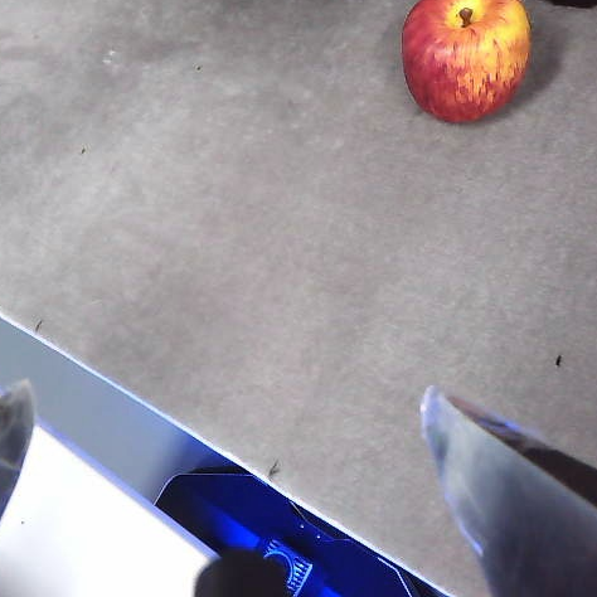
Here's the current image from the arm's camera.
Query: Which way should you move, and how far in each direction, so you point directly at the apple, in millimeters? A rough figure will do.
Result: right 127, then up 82
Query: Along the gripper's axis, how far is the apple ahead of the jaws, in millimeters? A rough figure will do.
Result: 219
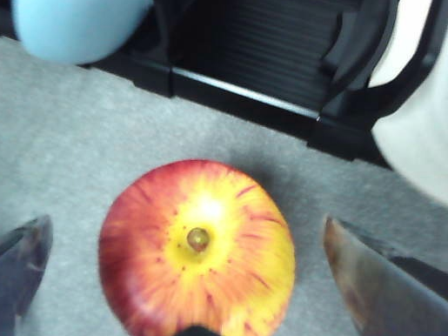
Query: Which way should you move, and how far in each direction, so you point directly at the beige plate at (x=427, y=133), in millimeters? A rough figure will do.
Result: right 90, then up 24
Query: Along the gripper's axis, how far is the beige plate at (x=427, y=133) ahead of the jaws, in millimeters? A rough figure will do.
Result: 27
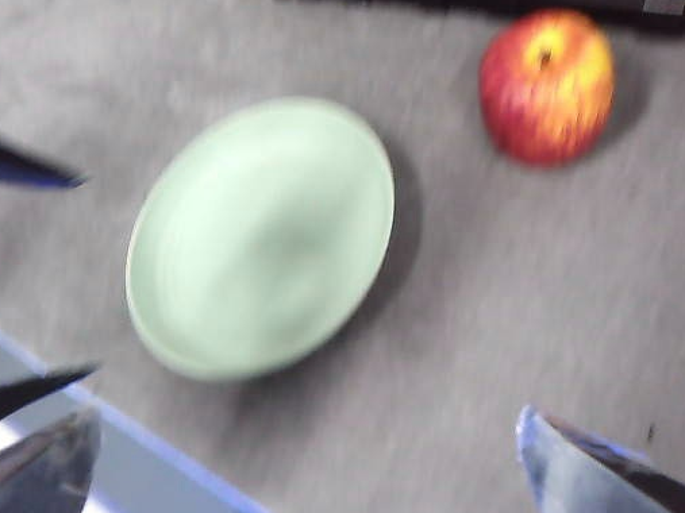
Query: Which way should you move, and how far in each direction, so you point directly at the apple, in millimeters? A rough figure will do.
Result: right 118, then up 65
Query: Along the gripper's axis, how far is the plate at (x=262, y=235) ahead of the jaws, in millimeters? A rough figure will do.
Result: 307
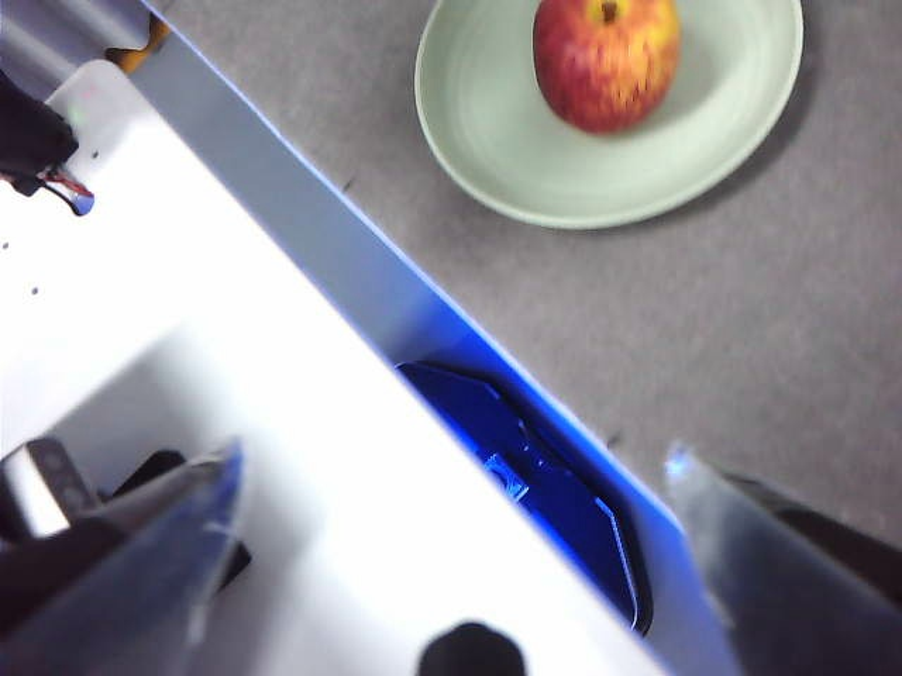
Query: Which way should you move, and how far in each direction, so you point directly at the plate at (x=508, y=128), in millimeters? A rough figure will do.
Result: right 27, then up 51
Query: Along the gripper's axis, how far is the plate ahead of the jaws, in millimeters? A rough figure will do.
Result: 269
